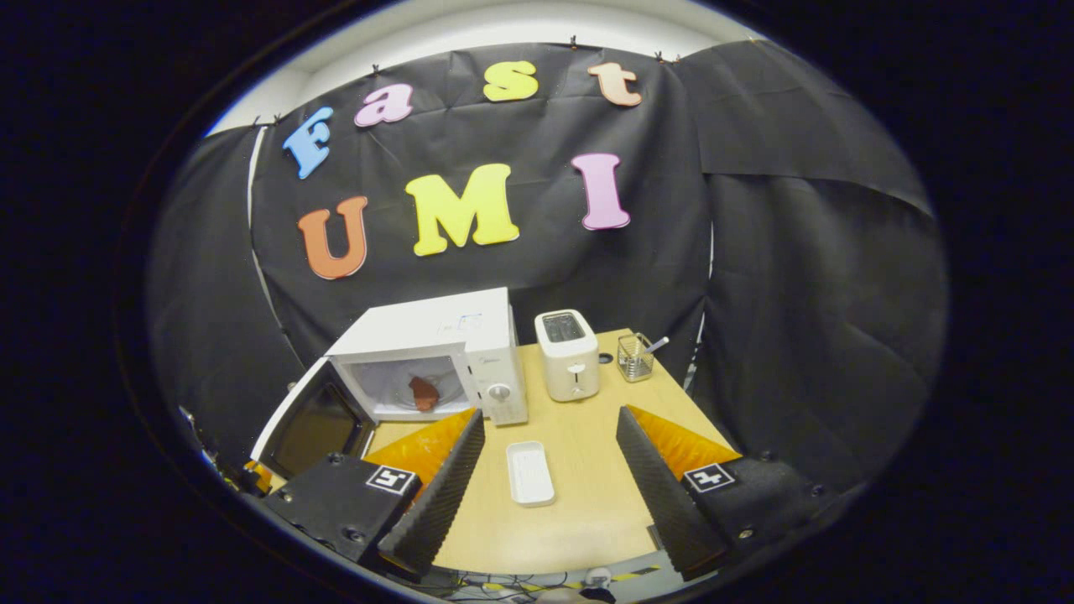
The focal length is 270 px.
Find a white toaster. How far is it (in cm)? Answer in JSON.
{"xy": [565, 334], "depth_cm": 62.7}
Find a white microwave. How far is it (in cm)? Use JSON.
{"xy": [441, 341], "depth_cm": 46.5}
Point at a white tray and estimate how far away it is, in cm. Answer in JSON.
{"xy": [527, 464], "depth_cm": 42.6}
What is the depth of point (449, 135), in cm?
69.3
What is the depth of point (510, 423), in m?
0.540
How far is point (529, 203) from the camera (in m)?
0.823
